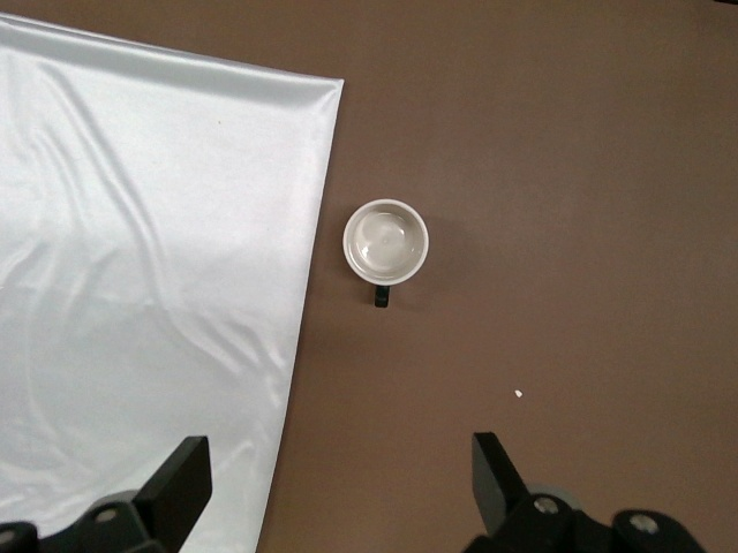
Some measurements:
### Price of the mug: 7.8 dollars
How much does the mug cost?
The mug costs 7.8 dollars.

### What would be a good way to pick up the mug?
Grip its handle or rim gently

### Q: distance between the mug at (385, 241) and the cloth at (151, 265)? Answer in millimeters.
311 millimetres

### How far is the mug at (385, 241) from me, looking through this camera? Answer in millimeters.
576 millimetres

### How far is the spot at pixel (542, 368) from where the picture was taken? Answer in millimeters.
587 millimetres

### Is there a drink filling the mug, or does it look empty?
It looks empty.

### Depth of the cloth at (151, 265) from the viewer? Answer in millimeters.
587 millimetres

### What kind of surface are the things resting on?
A plain brown surface

